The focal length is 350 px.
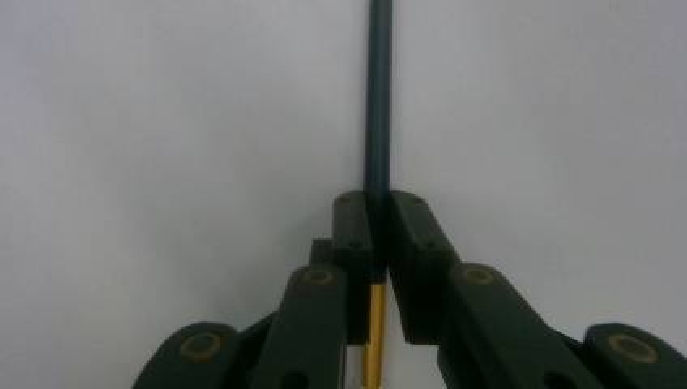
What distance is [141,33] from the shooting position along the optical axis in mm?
101

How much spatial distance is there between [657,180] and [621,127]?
0.81 inches

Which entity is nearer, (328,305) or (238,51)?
(328,305)

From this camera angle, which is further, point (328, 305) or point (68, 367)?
point (68, 367)

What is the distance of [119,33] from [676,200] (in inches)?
6.83

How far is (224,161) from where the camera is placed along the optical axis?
10.7 centimetres

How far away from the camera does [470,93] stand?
102 millimetres

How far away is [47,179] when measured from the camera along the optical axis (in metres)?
0.108

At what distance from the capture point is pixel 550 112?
10.3cm

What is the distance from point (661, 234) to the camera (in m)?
0.109

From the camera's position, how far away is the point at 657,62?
0.329 feet

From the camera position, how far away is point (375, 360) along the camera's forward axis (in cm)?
9.9

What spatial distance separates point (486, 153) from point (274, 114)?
0.064 m

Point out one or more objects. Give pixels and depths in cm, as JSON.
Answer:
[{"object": "thin paintbrush", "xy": [376, 98], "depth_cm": 10.0}]

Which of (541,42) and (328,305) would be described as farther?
(541,42)

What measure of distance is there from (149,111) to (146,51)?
0.017 m

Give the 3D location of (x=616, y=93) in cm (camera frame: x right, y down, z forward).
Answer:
(8.0, -3.0, 10.2)

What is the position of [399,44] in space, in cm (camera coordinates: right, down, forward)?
(1.6, -4.3, 10.0)
